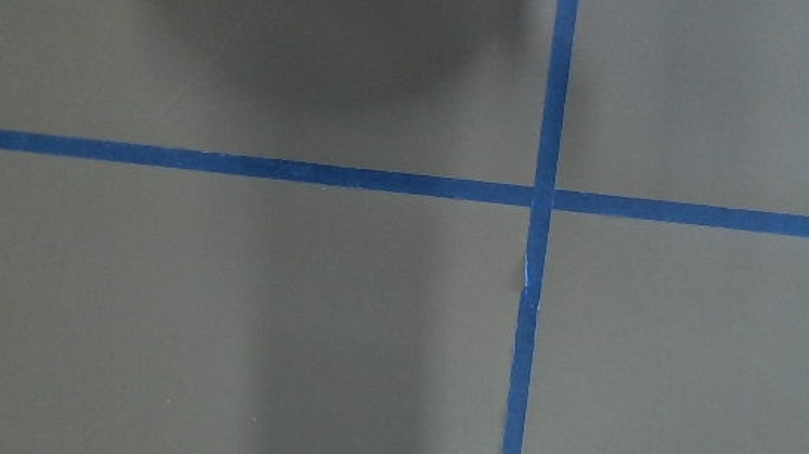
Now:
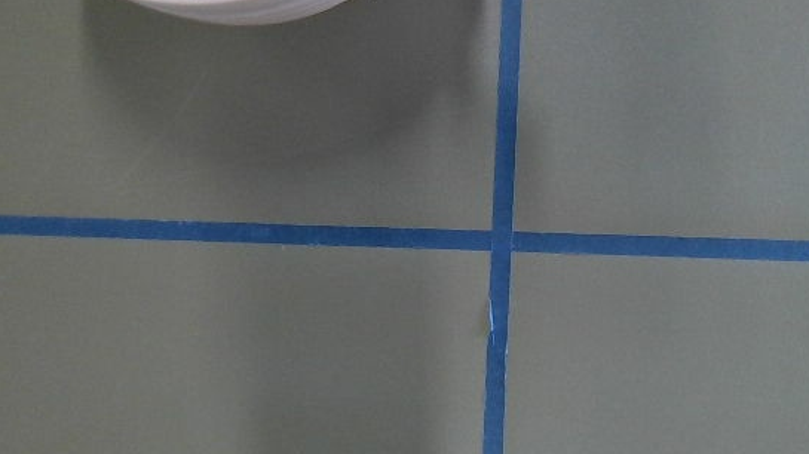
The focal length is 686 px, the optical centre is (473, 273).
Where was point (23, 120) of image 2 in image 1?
[65, 38]
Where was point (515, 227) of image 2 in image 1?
[558, 185]
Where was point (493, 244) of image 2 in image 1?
[534, 200]
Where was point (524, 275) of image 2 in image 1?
[563, 234]
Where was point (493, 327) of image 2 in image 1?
[527, 283]
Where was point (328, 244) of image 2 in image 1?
[369, 187]
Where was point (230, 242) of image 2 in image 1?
[271, 178]
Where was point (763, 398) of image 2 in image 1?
[788, 373]
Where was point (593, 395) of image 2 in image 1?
[620, 357]
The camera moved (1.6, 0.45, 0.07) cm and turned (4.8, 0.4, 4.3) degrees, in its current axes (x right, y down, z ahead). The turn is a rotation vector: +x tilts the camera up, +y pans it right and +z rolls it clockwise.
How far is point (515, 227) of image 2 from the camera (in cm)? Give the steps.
In image 1: (558, 185)
Lens distortion: small
Corrected for the turn = (558, 185) rotated by (-4.8, -0.4, -4.3) degrees = (548, 237)
Parallax in x = 548 - 515 = 33 px
Pixels from centre = 548 - 473 = 75 px
Depth = (focal length * move right - pixels from centre * move ahead) / parallax = (686 * 1.6 - 75 * 0.07) / 33 = (1097.6 - 5.25) / 33 = 1092.35 / 33 = 33.1 cm
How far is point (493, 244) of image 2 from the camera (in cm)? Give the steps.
In image 1: (534, 200)
Lens distortion: small
Corrected for the turn = (534, 200) rotated by (-4.8, -0.4, -4.3) degrees = (525, 254)
Parallax in x = 525 - 493 = 32 px
Pixels from centre = 525 - 473 = 52 px
Depth = (focal length * move right - pixels from centre * move ahead) / parallax = (686 * 1.6 - 52 * 0.07) / 32 = (1097.6 - 3.64) / 32 = 1093.96 / 32 = 34.2 cm
